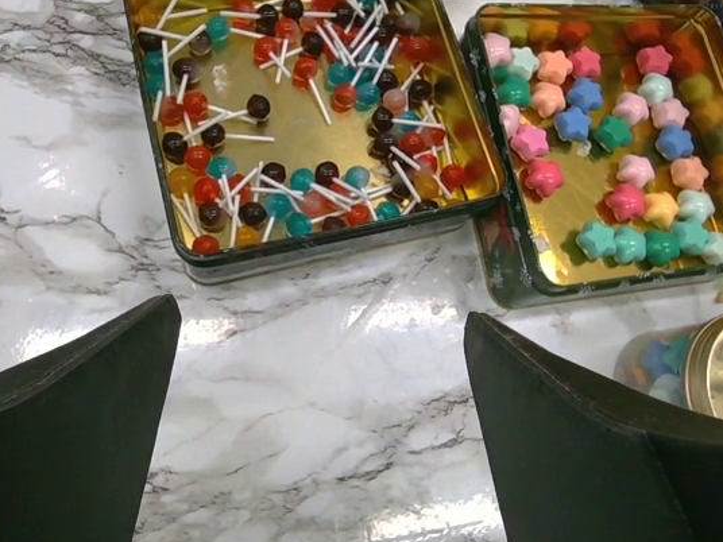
Not the pixel distance, the real one: how far is point <247, 202> from point <452, 7>? Report lengths in inches. Answer in JSON. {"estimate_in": 8.2}
What distance is point <247, 202> from the camera at? Report lengths in inches. Answer in JSON. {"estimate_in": 11.0}
Depth to point <408, 105>, please. Report lengths in inches. Answer in JSON. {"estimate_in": 12.7}
Of point <381, 351> and point <503, 339>, which has the smaller depth? Answer in JSON. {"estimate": "point <503, 339>"}
Depth reading at point <273, 127>? Report lengths in inches. Answer in JSON. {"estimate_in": 12.0}
Tell me the distance between point <503, 339> and point <408, 105>. Report lengths in inches. Answer in JSON. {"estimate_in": 9.3}
What is the Euclidean distance between point <273, 127> and point <394, 113>? Report lengths in inches. Answer in JSON. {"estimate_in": 2.9}
